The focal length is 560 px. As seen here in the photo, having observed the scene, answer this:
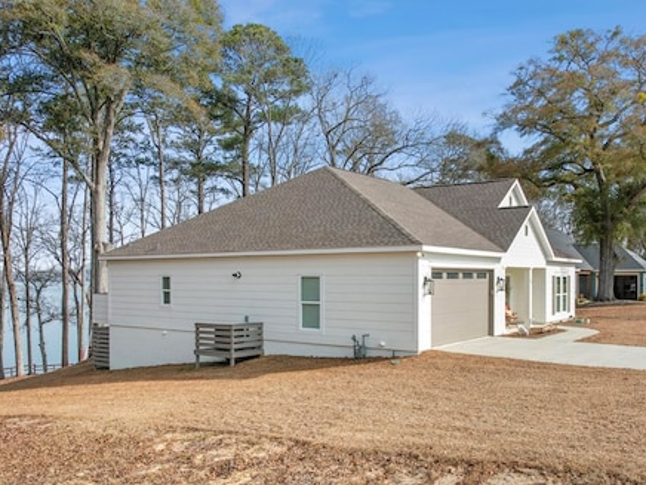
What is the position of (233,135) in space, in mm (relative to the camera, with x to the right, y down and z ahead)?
(-4669, -5582, 29681)

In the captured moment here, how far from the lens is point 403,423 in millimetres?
6837

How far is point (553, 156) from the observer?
98.5 feet

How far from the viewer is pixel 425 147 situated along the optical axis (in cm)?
3167

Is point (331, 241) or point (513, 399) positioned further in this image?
point (331, 241)

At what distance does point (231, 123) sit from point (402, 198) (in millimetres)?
14402

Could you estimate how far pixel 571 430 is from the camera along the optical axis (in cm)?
616

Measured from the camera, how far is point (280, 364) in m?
12.4

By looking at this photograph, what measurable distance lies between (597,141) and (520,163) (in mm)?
4090

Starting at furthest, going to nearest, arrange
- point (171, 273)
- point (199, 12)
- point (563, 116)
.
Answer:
1. point (563, 116)
2. point (199, 12)
3. point (171, 273)

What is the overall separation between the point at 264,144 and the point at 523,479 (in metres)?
28.5

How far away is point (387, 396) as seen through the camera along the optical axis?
850 centimetres

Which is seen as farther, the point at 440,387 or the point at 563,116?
the point at 563,116

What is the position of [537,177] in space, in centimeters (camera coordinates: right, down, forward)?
(1205, -367, 3105)

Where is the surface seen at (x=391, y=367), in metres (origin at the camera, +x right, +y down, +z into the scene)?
(1.36, 2.45, 11.02)

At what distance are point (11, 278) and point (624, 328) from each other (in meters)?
25.7

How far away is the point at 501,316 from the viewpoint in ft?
51.7

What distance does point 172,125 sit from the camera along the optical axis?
2913 cm

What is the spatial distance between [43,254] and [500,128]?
27.9 metres

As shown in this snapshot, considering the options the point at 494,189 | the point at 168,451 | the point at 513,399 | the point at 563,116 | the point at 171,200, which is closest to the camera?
the point at 168,451

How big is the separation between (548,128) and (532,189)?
342 centimetres

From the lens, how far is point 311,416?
7.40 metres
